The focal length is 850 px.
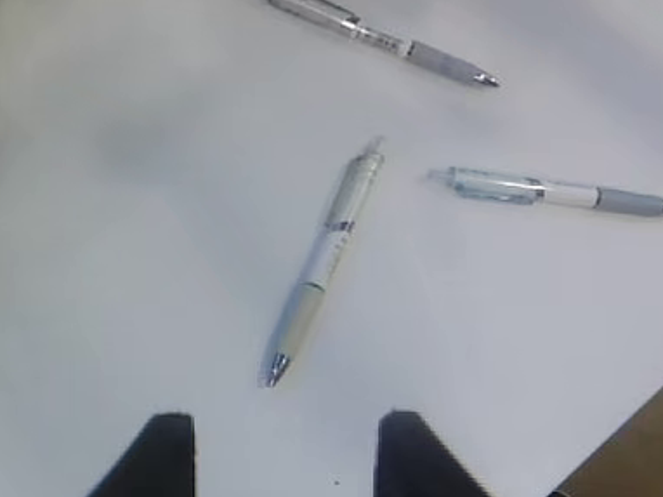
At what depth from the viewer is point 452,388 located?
438 millimetres

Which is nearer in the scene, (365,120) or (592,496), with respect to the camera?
(365,120)

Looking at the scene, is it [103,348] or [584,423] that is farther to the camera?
[584,423]

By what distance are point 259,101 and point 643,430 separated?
1.016m

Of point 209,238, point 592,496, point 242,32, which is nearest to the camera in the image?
point 209,238

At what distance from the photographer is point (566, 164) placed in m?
0.495

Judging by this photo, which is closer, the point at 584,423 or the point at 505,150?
the point at 584,423

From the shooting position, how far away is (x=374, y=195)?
0.460m

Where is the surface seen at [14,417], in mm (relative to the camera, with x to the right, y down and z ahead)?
(-145, 77, 383)

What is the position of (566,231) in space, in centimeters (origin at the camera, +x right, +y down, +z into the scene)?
(12.9, -0.9, 48.1)

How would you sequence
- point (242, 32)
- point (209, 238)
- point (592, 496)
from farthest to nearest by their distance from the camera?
point (592, 496)
point (242, 32)
point (209, 238)

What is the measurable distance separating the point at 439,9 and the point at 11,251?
27.9 centimetres

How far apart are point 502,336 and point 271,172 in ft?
0.485

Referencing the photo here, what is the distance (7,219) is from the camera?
410 mm

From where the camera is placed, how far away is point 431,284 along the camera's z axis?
0.452 m

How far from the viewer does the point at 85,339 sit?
0.401 meters

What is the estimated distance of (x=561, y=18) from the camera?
20.70 inches

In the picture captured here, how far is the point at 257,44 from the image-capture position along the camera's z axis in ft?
1.548

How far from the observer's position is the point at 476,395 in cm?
44.0

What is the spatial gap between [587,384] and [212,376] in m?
0.196

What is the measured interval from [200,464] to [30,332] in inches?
4.00

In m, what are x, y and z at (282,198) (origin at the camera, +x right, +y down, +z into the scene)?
(-0.026, -0.026, 0.447)

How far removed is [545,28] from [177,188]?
9.62 inches
